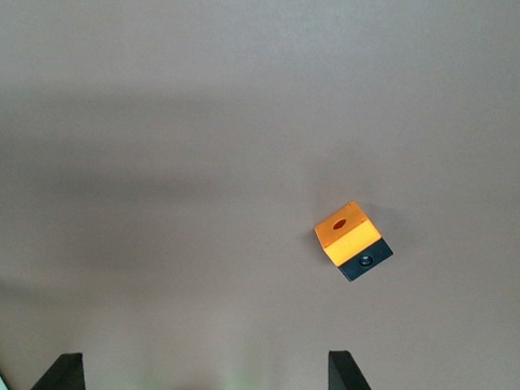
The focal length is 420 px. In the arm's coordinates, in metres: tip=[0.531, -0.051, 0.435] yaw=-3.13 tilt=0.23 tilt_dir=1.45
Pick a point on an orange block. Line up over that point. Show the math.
Orange block: at (352, 239)
Where the gripper would land: (231, 144)
Gap right in the image ≈ 0.159 m
Gap up in the image ≈ -0.115 m
Image right, in the arm's axes = (cos(yaw), sin(yaw)) = (cos(-3.13), sin(-3.13)) = (-1.000, -0.012)
Image up, in the arm's axes = (-sin(yaw), cos(yaw)) = (0.012, -1.000)
Move = gap right · image right + gap up · image up = 0.159 · (-1.000, -0.012) + (-0.115) · (0.012, -1.000) = (-0.160, 0.113) m
Target = tip + move = (0.531, -0.051) + (-0.160, 0.113) = (0.371, 0.062) m
Length of the move = √((-0.160)² + 0.113²) = 0.196 m
Already lined up (within 0.02 m)? 0.196 ≥ 0.02, so no
